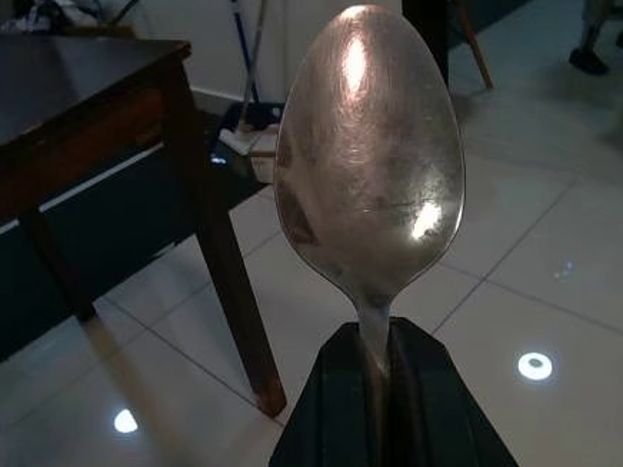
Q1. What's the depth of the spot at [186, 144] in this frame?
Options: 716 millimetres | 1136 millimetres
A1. 716 millimetres

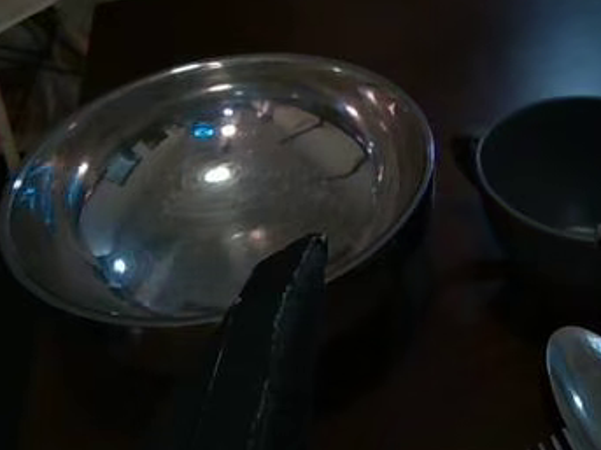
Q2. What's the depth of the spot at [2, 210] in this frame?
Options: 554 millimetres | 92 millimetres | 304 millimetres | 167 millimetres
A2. 304 millimetres

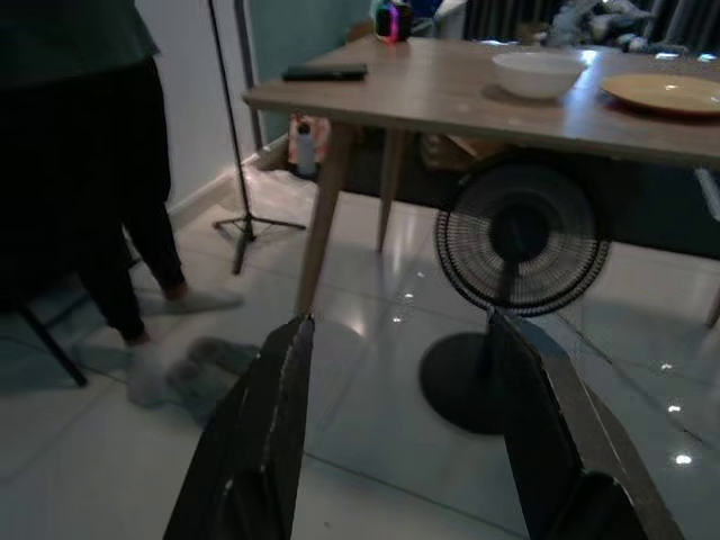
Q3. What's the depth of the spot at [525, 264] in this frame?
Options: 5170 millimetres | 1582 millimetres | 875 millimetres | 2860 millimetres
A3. 875 millimetres

